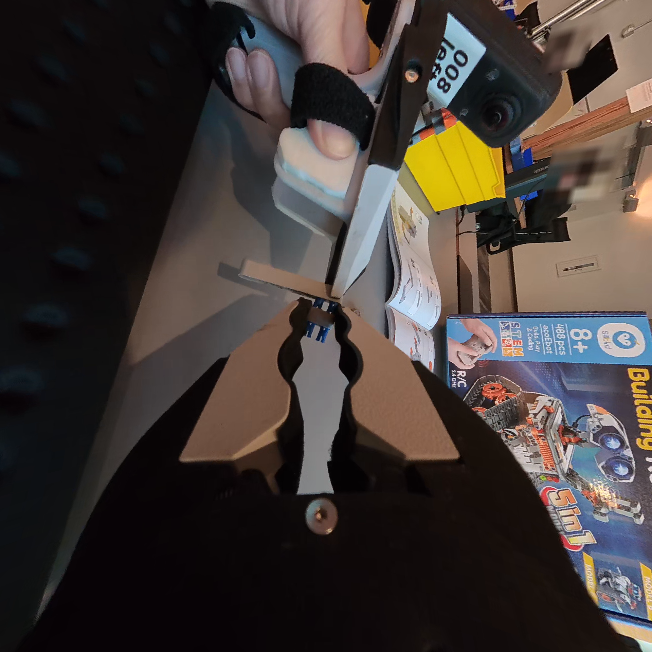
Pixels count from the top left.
Next, the distance between the spot at pixel (38, 127) and the spot at pixel (55, 468). Use centimetres.

Approximately 11 cm

Next, the distance between the spot at pixel (105, 449) and the spot at pixel (379, 431). Use centimetres.

Approximately 12 cm

Next, the distance between the spot at pixel (497, 75) and the spot at pixel (166, 28). Use centimetres.

Approximately 17 cm

